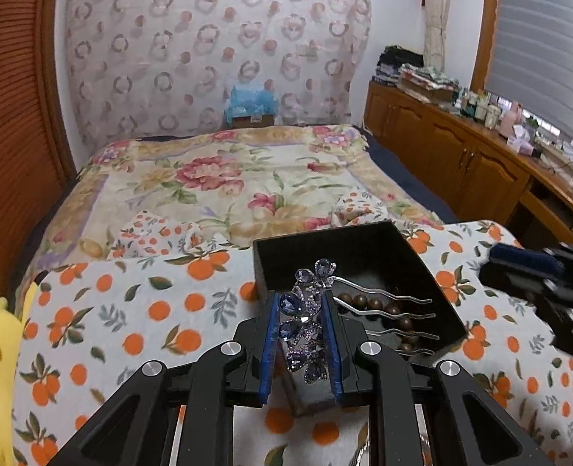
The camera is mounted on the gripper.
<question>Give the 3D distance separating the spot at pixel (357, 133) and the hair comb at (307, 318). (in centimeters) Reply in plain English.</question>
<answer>Straight line: 135.2 cm.</answer>
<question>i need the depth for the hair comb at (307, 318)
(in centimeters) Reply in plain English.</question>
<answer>About 12.3 cm from the camera.</answer>
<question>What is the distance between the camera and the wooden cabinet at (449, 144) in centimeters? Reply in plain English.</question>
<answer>Looks like 125.0 cm.</answer>
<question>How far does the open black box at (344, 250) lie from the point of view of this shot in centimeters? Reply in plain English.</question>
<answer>Around 22.8 cm.</answer>
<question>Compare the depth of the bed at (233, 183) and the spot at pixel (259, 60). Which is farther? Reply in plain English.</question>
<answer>The spot at pixel (259, 60) is the more distant one.</answer>
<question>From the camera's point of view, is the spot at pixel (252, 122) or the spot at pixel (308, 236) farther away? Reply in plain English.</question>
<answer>the spot at pixel (252, 122)</answer>
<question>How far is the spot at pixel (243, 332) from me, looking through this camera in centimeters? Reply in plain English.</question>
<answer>About 9.4 cm.</answer>
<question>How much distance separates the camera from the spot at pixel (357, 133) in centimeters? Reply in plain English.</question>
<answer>Depth: 129.2 cm.</answer>
